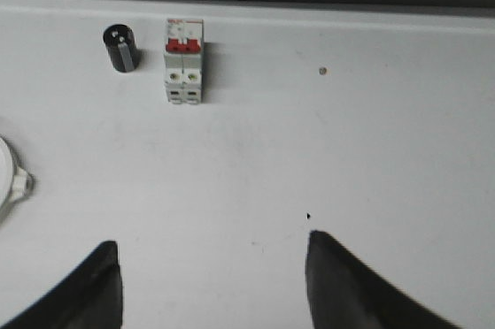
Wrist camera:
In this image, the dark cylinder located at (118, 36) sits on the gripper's left.
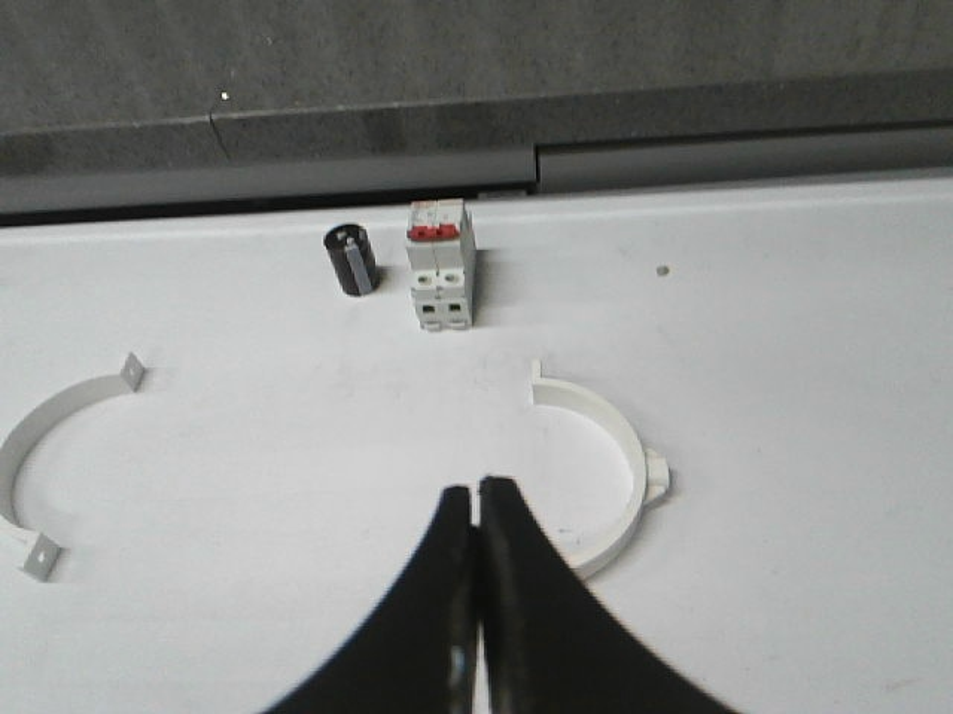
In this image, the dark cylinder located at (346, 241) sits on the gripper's left.
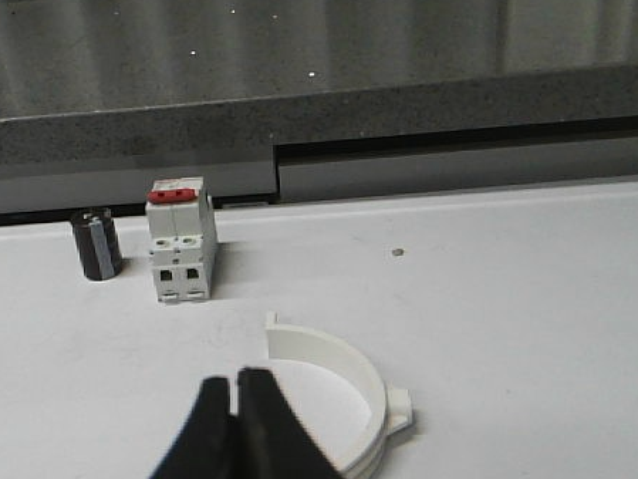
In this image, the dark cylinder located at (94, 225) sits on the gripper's left.
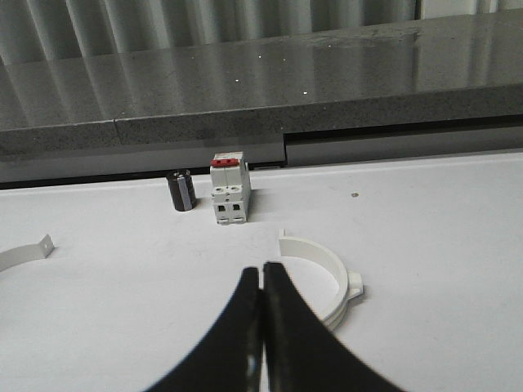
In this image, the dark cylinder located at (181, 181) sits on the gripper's left.
